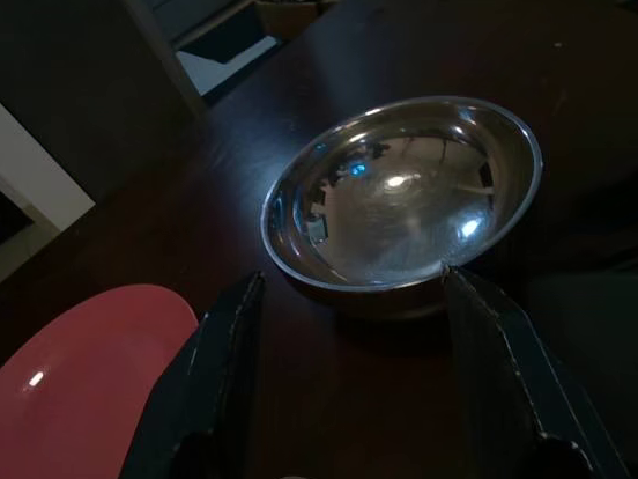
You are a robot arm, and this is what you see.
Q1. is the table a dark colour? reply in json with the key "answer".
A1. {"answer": "yes"}

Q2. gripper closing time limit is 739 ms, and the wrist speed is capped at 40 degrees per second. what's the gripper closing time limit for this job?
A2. the gripper closing time limit is 739 ms.

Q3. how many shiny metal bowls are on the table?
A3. just one

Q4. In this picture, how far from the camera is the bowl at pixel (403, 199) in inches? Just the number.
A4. 12.4

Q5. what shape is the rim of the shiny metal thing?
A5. its rim is round.

